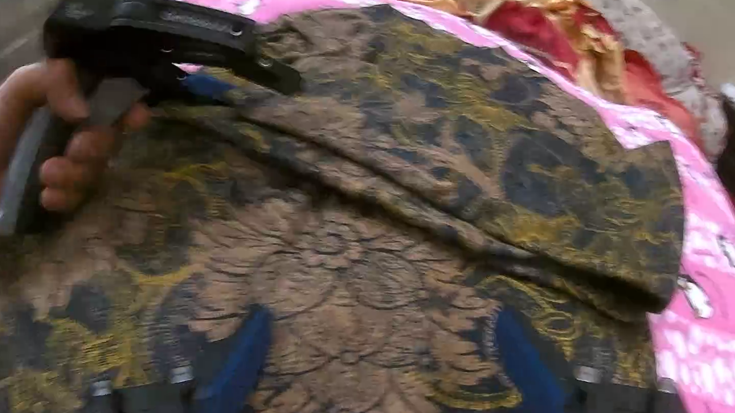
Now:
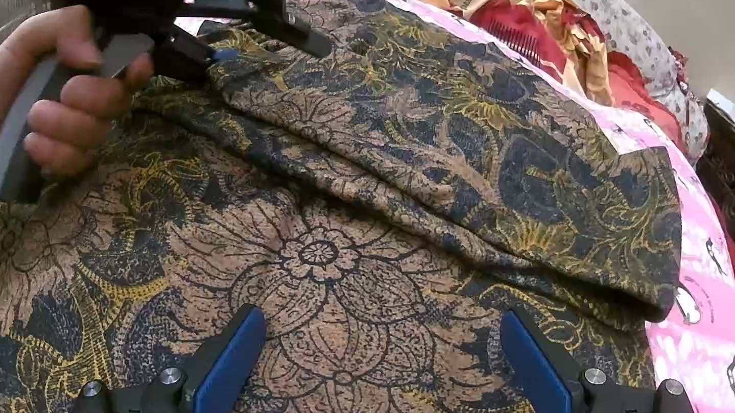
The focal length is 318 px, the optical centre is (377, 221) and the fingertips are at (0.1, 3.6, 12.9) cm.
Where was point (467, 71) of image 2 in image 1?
[473, 76]
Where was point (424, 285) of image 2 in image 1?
[427, 272]
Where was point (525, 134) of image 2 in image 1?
[529, 133]
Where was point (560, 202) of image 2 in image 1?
[562, 197]
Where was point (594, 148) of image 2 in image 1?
[600, 146]
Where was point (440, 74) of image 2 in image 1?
[447, 80]
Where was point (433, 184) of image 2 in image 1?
[435, 181]
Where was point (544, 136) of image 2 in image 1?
[548, 135]
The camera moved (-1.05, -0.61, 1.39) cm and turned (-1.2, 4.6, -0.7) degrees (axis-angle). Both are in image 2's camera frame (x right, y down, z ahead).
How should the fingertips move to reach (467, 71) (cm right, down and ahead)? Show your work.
Match in image 1: (473, 76)
Lens distortion: too large to triangulate
Estimated depth ~ 27.9 cm
Right of the camera ~ 8.8 cm
Down from the camera ~ -14.7 cm
From the fingertips = (right, down, depth) - fingertips = (8.8, -14.7, 27.9) - (0.1, 3.6, 12.9) = (8.7, -18.3, 15.0) cm
Between the fingers? no
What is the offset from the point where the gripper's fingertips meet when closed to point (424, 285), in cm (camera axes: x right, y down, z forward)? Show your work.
Match in image 1: (427, 272)
Lens distortion: small
Without the rotation = (427, 272) rotated by (1.2, -4.6, 0.7) degrees = (400, 265)
Shift in x = 400 - 424 = -24 px
Pixels from centre = 400 - 377 = 23 px
Depth = (focal length * move right - pixels from centre * move ahead) / shift = (318 * (-1.05) - 23 * 1.39) / (-24) = (-333.9 - 31.97) / (-24) = -365.87 / (-24) = 15.2 cm
Right of the camera = (x - centre x) * depth / focal length = (424 - 377) * 15.2 / 318 = 2.2 cm
Down from the camera = (y - centre y) * depth / focal length = (285 - 221) * 15.2 / 318 = 3.1 cm
From the fingertips = (right, down, depth) - fingertips = (2.2, 3.1, 15.2) - (0.1, 3.6, 12.9) = (2.1, -0.5, 2.3) cm
Between the fingers? no
